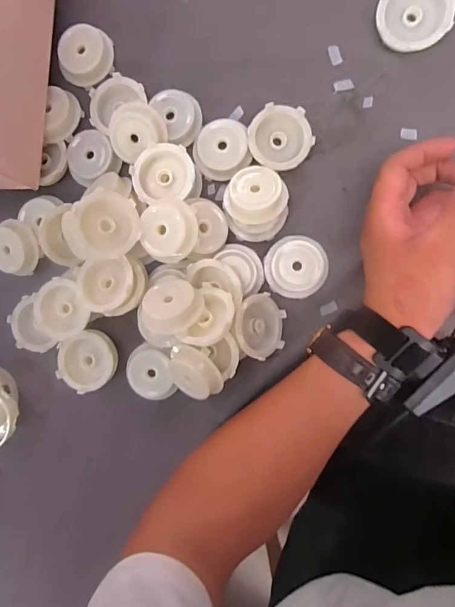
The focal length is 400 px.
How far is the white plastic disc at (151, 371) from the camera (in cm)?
36.8
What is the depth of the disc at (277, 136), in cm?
35.0
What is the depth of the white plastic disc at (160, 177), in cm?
35.1
